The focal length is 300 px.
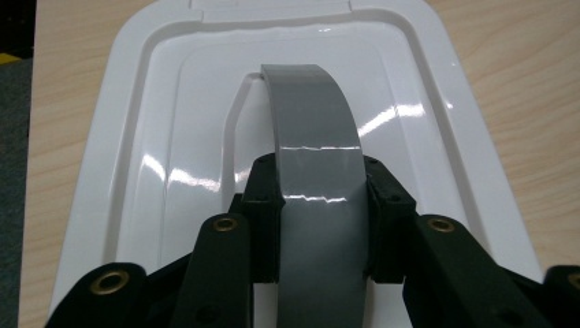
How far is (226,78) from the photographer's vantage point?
0.15 metres

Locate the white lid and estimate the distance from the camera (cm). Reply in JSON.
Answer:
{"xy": [164, 137], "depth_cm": 14.3}

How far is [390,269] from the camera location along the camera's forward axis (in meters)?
0.08

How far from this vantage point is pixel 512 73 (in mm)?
154

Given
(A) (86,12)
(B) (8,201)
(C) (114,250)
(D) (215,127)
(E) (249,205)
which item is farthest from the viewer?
(B) (8,201)

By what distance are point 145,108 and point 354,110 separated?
0.10 metres

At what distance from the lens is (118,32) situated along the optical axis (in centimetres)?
17.3

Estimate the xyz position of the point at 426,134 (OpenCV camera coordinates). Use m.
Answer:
(0.064, -0.014, 0.140)

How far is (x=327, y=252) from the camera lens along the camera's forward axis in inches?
3.04

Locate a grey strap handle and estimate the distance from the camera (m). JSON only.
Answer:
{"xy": [315, 179], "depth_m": 0.080}

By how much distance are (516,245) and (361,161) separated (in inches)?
3.48

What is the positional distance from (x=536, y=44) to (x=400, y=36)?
76 mm

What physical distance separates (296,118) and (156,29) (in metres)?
0.12

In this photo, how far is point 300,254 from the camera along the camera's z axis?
7.6 centimetres

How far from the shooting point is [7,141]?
86.2 cm

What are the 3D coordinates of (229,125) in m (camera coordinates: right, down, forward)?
(-0.029, -0.019, 0.142)

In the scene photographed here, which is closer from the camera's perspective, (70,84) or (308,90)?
(308,90)

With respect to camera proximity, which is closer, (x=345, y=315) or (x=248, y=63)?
(x=345, y=315)

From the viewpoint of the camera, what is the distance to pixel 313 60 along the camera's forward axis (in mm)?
156
